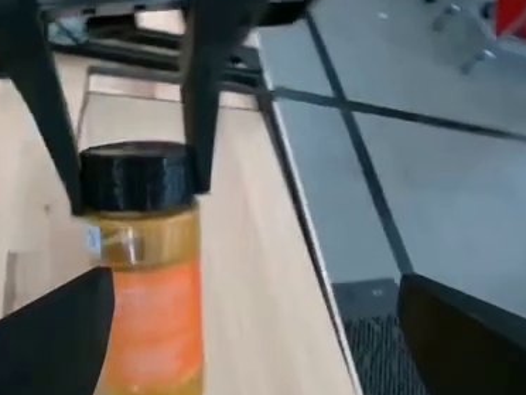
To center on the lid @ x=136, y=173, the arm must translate left.
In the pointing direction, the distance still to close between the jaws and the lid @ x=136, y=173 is six centimetres.
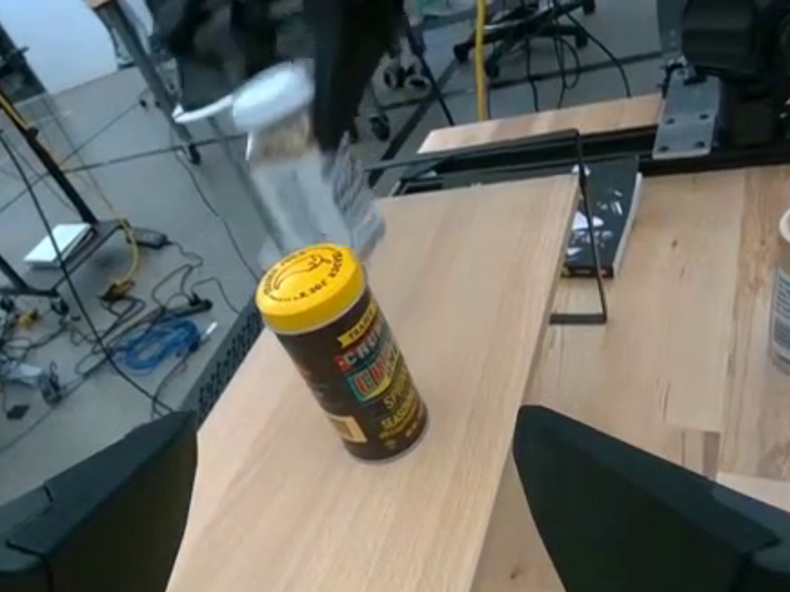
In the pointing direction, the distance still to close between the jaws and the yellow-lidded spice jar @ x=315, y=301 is fourteen centimetres.
